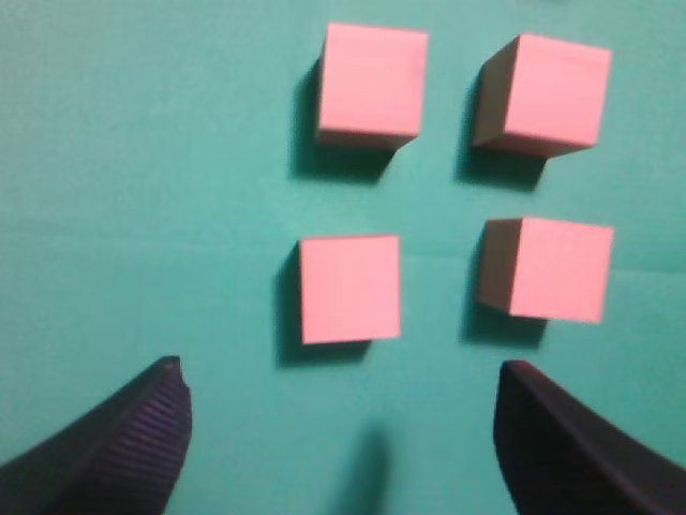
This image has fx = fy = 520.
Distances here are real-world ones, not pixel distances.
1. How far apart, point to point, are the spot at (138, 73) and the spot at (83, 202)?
about 4.6 cm
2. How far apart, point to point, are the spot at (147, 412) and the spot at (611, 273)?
about 17.1 cm
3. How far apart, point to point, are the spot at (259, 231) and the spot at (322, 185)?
about 2.7 cm
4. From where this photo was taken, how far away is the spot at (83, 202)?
about 17.5 cm
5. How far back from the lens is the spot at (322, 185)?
about 18.3 cm
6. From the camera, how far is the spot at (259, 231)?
about 18.2 cm
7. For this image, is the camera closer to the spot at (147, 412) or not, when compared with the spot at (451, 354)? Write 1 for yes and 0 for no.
1
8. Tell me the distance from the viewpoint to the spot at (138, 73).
about 17.5 cm
